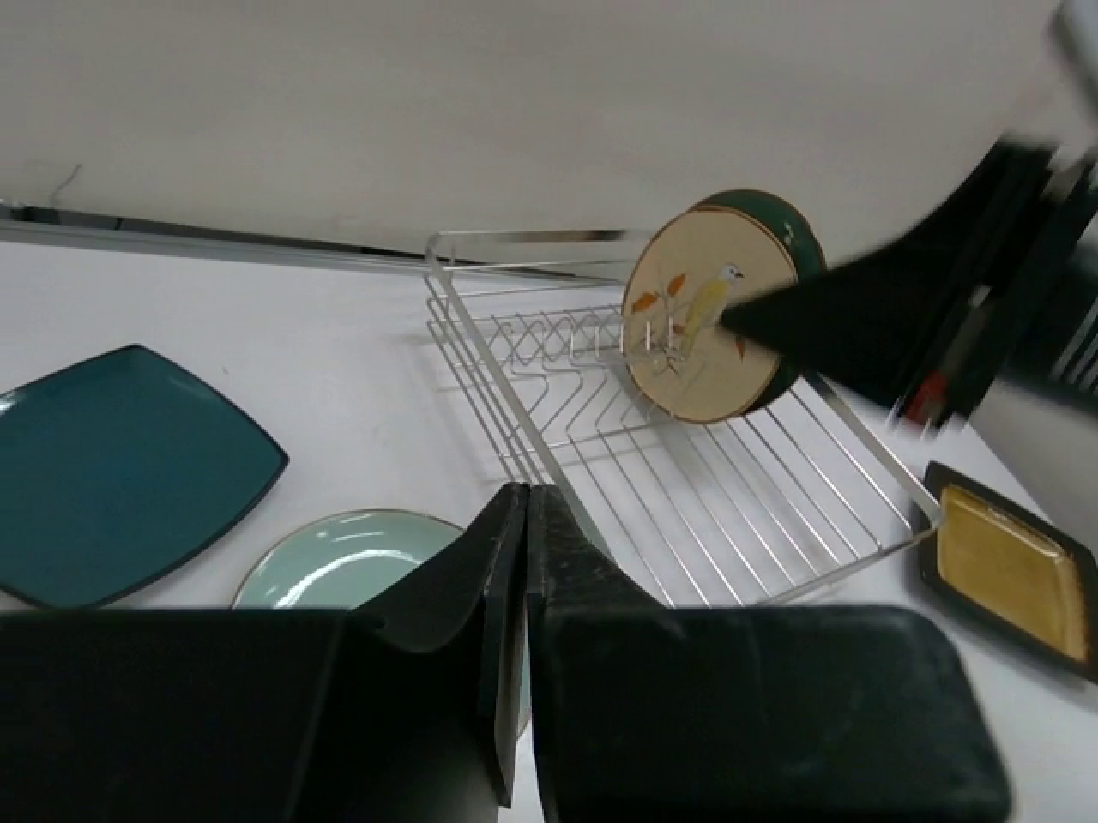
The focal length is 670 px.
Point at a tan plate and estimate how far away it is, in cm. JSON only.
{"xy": [714, 258], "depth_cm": 60.2}
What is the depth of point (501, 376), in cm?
51.3
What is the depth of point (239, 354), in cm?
56.6
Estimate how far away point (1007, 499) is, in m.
0.73
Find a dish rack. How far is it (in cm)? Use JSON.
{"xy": [760, 506], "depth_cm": 63.8}
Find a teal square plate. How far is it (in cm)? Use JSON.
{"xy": [131, 463], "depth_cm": 45.1}
